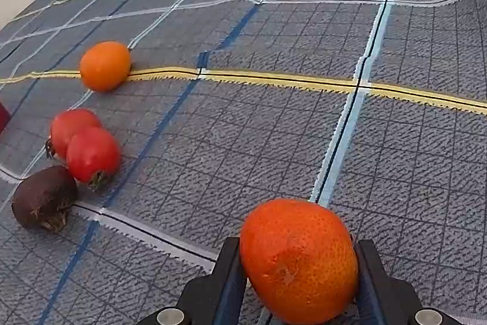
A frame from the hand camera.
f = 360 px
<question>In the real world, how wide is the tangerine (cm)? Answer in JSON.</question>
<answer>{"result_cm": 3.1}</answer>
<question>Quick check: how far is the small orange at (105,67) from the tangerine at (300,262) (cm)? Answer in JSON.</question>
<answer>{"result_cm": 20.9}</answer>
<question>please estimate depth for the dark fruit
In cm, please. Answer in JSON.</question>
<answer>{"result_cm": 14.8}</answer>
<question>How far from the camera would you say the tangerine is (cm)? Answer in JSON.</question>
<answer>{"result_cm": 9.4}</answer>
<question>Please report the distance between the lens and the small orange. In cm, please. Answer in JSON.</question>
<answer>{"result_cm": 22.6}</answer>
